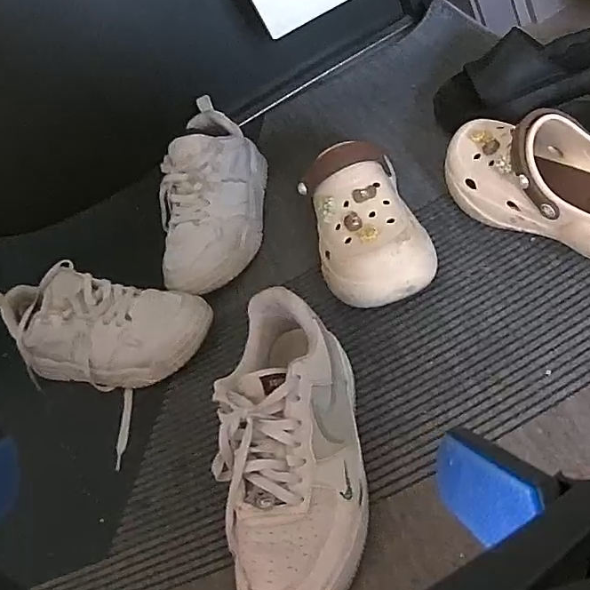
Input: In the camera's view, which way would the white sneaker seen at (215,179) need to slide to line up with the ribbed grey doormat seen at (516,323): left or right?
Output: Right
Input: Suppose the ribbed grey doormat seen at (516,323) got nudged directly away from the white sneaker seen at (215,179). Would it move to the right or left in the image?
Output: Right
